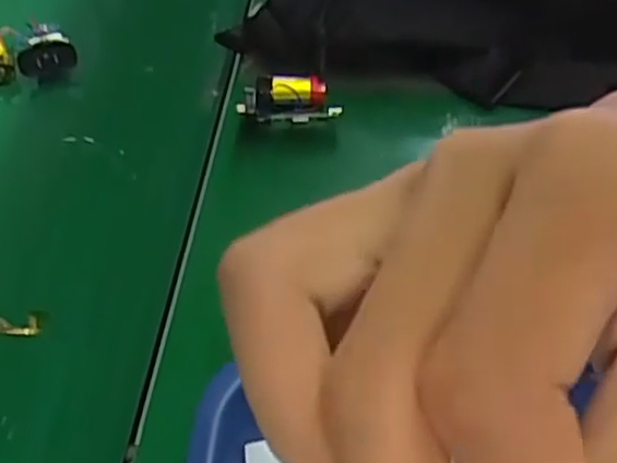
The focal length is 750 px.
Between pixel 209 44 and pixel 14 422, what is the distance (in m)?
0.245

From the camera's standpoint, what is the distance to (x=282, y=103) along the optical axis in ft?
1.349

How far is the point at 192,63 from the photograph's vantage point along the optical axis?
0.443m

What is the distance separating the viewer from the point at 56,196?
38.4 centimetres

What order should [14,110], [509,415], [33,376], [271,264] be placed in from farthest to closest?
[14,110]
[33,376]
[271,264]
[509,415]

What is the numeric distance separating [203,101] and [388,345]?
1.105 ft

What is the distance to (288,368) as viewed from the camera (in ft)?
0.412

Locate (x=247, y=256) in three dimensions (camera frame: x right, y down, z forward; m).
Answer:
(-0.011, 0.004, 0.130)

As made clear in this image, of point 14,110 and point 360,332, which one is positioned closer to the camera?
point 360,332

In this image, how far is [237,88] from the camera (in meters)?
0.434

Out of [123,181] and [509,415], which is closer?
[509,415]

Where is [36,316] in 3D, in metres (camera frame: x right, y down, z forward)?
(-0.123, 0.038, 0.333)

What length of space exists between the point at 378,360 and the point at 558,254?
3.1 cm

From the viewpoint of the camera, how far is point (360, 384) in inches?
4.48

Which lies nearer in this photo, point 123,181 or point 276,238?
point 276,238

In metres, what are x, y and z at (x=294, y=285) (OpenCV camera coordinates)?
(-0.002, 0.009, 0.129)

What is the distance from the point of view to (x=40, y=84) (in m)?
0.448

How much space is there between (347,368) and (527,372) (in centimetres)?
2.8

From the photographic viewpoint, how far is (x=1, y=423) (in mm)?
302

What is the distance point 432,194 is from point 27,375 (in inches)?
9.59

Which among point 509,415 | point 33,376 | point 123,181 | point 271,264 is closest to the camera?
point 509,415

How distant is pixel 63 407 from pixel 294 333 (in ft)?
0.706

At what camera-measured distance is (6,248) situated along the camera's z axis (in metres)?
0.361
